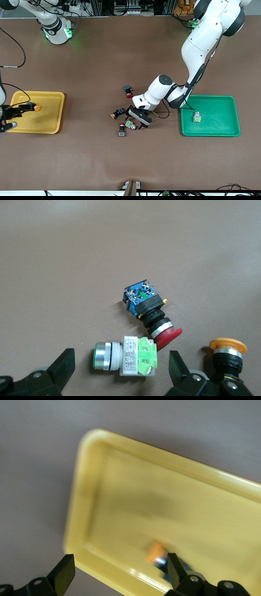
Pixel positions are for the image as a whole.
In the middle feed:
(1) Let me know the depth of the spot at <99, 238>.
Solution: Approximately 10.3 in.
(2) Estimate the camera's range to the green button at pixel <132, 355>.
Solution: That's 6.1 in.
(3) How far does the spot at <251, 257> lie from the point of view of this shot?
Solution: Roughly 12.0 in.
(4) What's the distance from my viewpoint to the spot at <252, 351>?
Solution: Around 8.3 in.
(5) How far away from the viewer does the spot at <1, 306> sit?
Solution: It's roughly 7.3 in from the lens.
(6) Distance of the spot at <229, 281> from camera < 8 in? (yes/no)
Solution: No.
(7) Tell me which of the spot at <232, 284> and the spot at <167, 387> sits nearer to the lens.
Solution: The closer one is the spot at <167, 387>.
